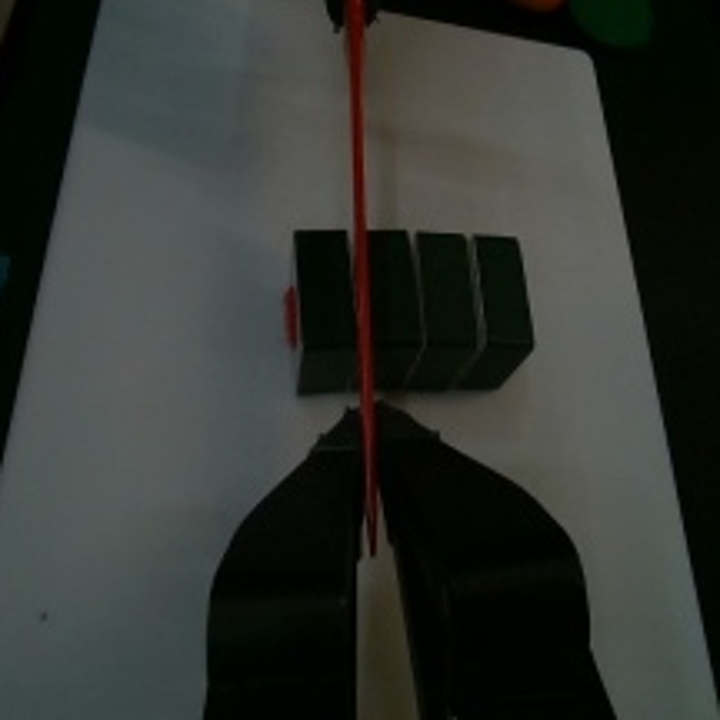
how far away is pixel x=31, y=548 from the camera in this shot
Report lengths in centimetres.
That's 15.7 centimetres.
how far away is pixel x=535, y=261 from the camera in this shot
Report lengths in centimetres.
That's 21.9 centimetres.
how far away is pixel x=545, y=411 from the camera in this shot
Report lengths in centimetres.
That's 19.9 centimetres.
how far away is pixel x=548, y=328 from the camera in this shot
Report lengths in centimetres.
That's 21.1 centimetres.
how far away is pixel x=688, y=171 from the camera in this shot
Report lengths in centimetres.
That's 25.2 centimetres.
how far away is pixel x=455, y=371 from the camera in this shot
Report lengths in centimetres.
That's 18.1 centimetres.
